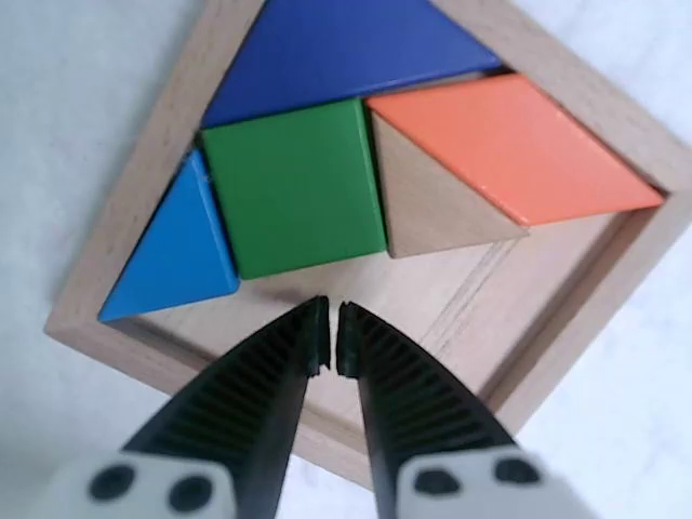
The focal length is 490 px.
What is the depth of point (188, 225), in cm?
11.6
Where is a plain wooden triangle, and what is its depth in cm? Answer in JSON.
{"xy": [433, 216], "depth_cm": 11.9}
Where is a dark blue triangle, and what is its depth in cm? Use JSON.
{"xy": [341, 49], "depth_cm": 10.8}
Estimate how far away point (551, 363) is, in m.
0.134
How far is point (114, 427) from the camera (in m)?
0.136
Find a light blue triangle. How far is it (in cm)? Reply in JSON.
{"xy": [174, 254], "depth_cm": 11.8}
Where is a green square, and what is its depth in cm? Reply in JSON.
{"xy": [294, 184], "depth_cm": 11.4}
